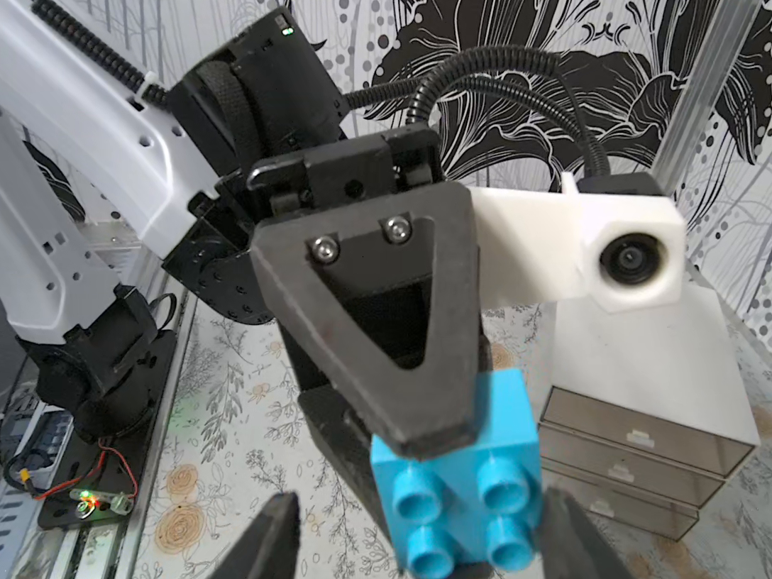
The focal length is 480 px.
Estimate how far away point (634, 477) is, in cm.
40.3
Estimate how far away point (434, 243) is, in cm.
13.1
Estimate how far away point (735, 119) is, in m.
0.68
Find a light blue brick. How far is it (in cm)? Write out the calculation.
Position in the image: (460, 501)
Opposite edges: (378, 488), (539, 465)
Size in pixels = √((539 - 378)² + (488 - 465)²) = 163 px
True size ≈ 3.1 cm
Distance = focal length · true size / size in pixels = 480 · 3.1 / 163 = 9.1 cm
